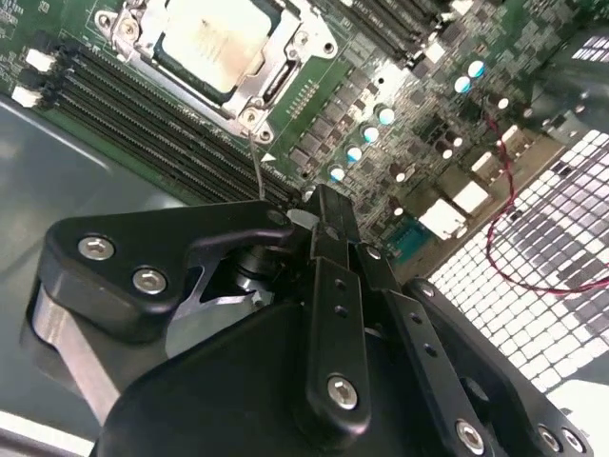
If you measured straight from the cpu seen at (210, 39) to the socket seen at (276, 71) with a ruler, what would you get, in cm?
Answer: 3
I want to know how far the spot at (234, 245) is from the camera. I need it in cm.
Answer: 10
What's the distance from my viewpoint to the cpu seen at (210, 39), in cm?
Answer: 18
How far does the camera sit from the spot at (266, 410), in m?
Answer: 0.06
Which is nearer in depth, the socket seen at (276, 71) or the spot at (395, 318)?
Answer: spot at (395, 318)
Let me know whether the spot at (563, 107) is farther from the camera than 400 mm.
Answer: No
